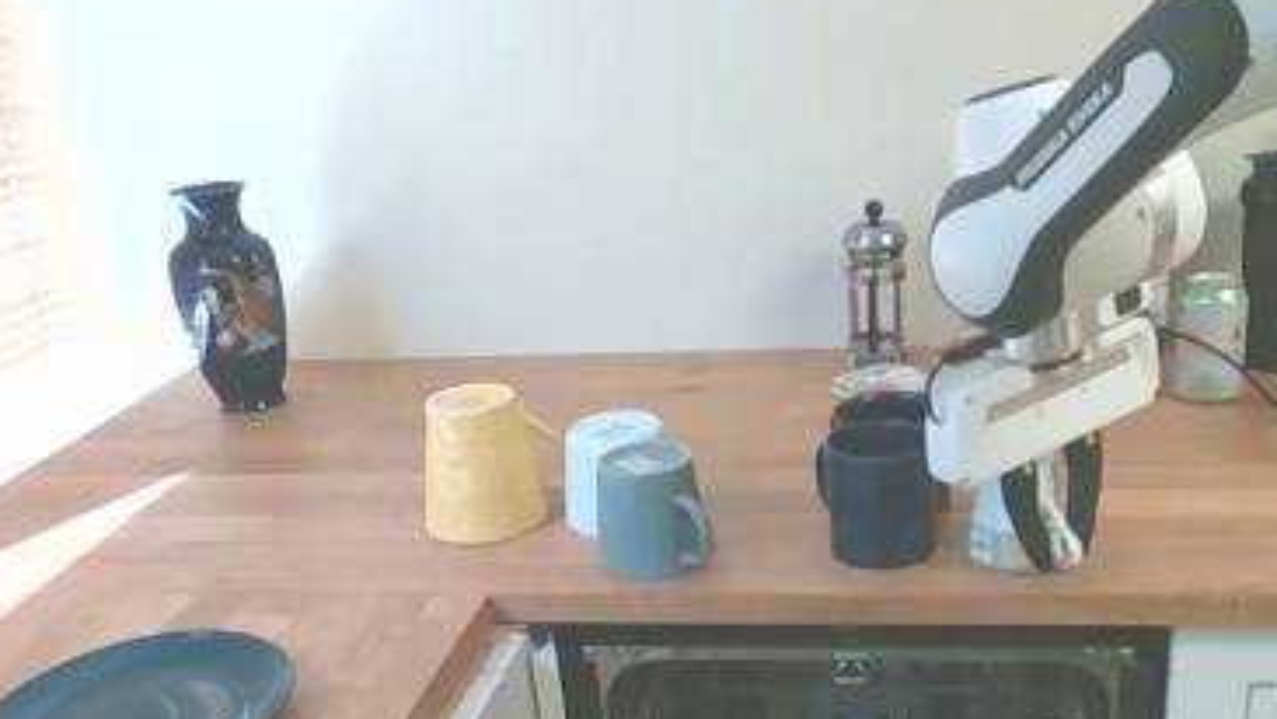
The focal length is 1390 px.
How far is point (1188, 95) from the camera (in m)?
0.674
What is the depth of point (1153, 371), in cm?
102.4
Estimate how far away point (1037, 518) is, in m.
1.012
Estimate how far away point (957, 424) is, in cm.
94.0
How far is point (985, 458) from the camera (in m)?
0.960
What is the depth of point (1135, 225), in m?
0.819
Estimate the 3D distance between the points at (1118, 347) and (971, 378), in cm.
13.9
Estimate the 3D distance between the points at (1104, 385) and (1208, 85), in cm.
35.9
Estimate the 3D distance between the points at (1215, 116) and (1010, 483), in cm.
37.0
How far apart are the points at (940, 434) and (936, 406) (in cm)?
2.0
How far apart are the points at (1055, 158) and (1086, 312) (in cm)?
21.7
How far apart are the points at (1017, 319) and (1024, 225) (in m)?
0.060
